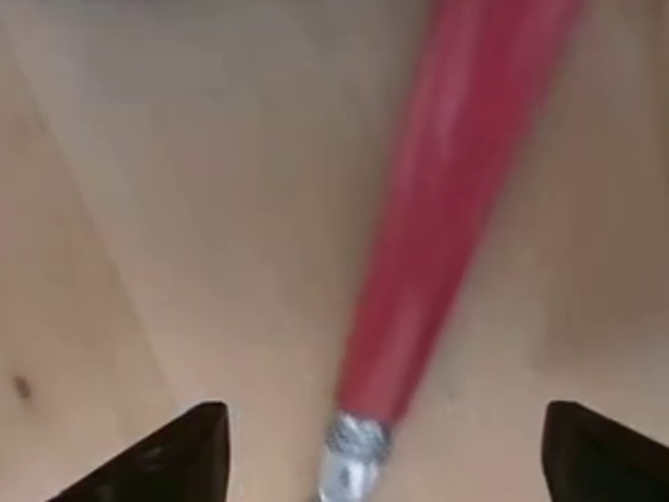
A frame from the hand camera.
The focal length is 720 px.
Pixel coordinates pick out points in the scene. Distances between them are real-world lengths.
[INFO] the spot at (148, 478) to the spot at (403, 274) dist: 2.1in
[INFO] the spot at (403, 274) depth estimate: 4.4in
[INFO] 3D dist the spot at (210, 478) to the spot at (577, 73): 2.9in
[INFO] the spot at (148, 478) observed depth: 2.9in
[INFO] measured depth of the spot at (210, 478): 3.4in
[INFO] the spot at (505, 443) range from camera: 4.8in
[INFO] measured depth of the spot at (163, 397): 5.3in
